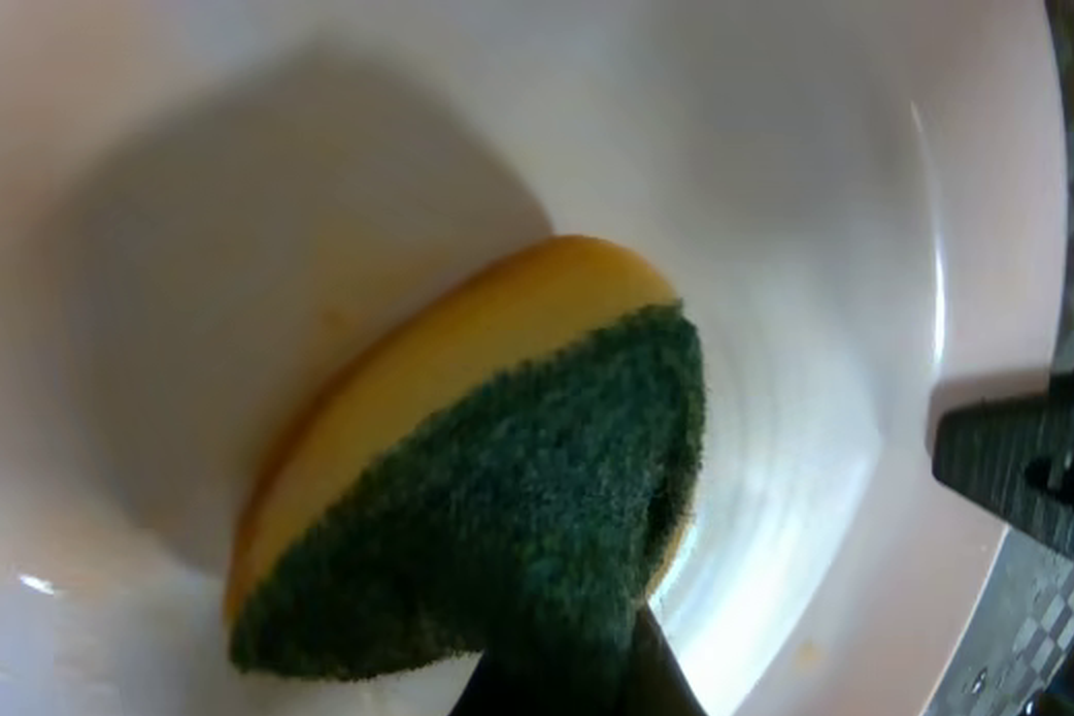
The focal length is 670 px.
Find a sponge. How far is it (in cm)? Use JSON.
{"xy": [464, 516], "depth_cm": 7.3}
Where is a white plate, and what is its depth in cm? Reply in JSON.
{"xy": [225, 174], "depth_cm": 6.8}
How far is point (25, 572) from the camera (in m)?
0.068
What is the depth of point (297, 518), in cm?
7.5
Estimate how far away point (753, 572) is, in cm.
13.2
